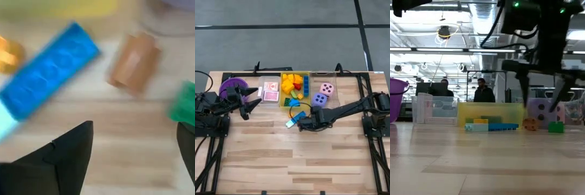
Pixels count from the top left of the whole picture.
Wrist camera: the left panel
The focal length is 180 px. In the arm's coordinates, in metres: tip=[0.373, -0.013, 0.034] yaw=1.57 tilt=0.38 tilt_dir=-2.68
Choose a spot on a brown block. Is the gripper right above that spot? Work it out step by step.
Brown block: pixel (135, 64)
Going straight down, the gripper lands at: (140, 118)
Error right in the picture ≈ -0.002 m
Error up in the picture ≈ 0.043 m
Picture right, in the arm's axes = (cos(yaw), sin(yaw)) = (cos(1.57), sin(1.57)) = (0.001, 1.000)
Picture up, in the arm's axes = (-sin(yaw), cos(yaw)) = (-1.000, 0.001)
Move = error right × picture right + error up × picture up = -0.002 × (0.001, 1.000) + 0.043 × (-1.000, 0.001) = (-0.043, -0.002) m
Goal = tip + move = (0.373, -0.013) + (-0.043, -0.002) = (0.330, -0.015) m
Distance to move = √((-0.043)² + (-0.002)²) = 0.043 m
Lined up (within 0.02 m)? 0.043 ≥ 0.02, so no
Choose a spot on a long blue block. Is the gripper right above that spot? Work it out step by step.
Long blue block: pixel (48, 70)
Going straight down, the gripper lands at: (140, 118)
Error right in the picture ≈ -0.077 m
Error up in the picture ≈ 0.041 m
Picture right, in the arm's axes = (cos(yaw), sin(yaw)) = (cos(1.57), sin(1.57)) = (0.001, 1.000)
Picture up, in the arm's axes = (-sin(yaw), cos(yaw)) = (-1.000, 0.001)
Move = error right × picture right + error up × picture up = -0.077 × (0.001, 1.000) + 0.041 × (-1.000, 0.001) = (-0.041, -0.077) m
Goal = tip + move = (0.373, -0.013) + (-0.041, -0.077) = (0.332, -0.090) m
Distance to move = √((-0.041)² + (-0.077)²) = 0.087 m
Lined up (within 0.02 m)? 0.087 ≥ 0.02, so no
